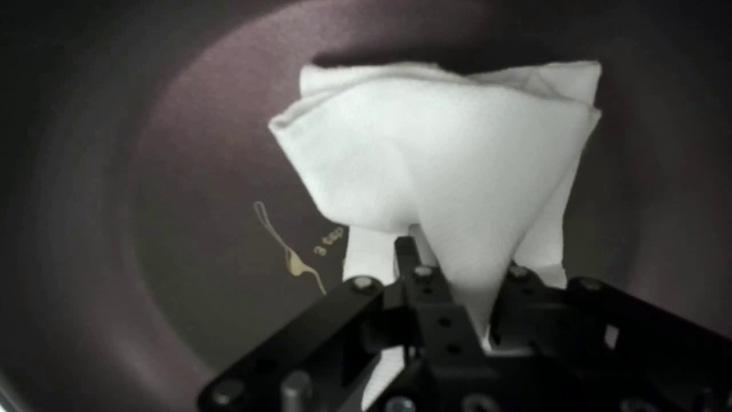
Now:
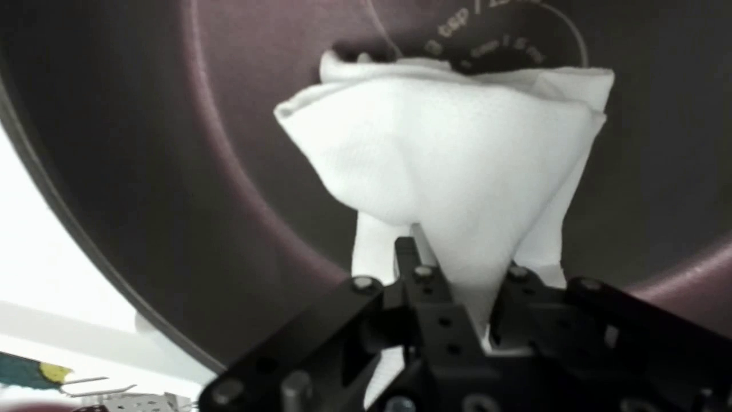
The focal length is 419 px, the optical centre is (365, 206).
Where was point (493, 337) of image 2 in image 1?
on the gripper
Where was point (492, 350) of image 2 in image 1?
on the gripper
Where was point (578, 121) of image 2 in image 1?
moved
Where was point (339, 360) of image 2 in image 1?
on the gripper
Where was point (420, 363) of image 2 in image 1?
on the gripper
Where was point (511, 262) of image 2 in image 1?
on the gripper
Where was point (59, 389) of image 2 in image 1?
out of view
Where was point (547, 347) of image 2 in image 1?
on the gripper
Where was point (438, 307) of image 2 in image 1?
on the gripper
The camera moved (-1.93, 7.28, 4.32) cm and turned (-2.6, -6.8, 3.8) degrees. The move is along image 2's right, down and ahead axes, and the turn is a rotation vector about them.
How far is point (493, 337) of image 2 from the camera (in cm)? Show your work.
In image 1: it moves with the camera, so can't triangulate
Depth by eye ≈ 13.7 cm
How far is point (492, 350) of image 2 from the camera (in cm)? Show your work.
In image 1: it moves with the camera, so can't triangulate
Depth by eye ≈ 13.6 cm
